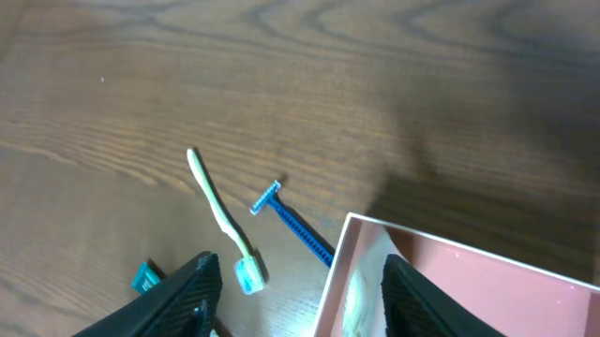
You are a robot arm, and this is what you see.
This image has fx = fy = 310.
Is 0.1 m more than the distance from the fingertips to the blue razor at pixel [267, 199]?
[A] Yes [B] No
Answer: [B] No
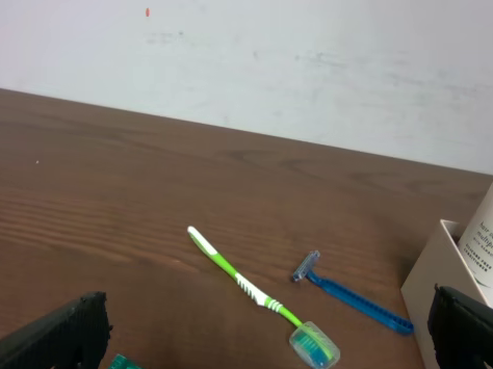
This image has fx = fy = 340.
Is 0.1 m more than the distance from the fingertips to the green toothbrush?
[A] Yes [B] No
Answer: [B] No
